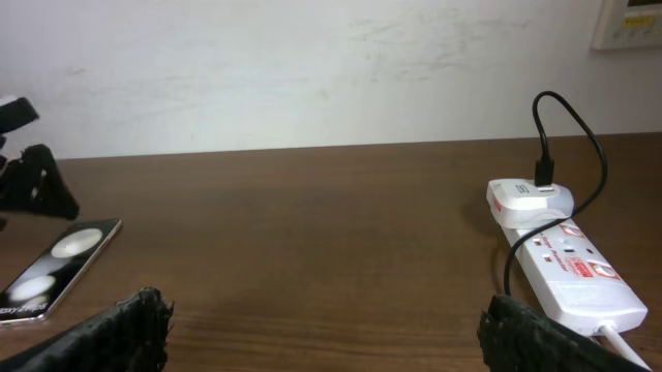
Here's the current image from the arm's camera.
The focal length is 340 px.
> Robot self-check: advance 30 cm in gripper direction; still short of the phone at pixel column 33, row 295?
nope
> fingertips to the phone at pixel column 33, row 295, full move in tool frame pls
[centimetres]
left by 30.8 cm; down by 17.7 cm; forward by 19.3 cm
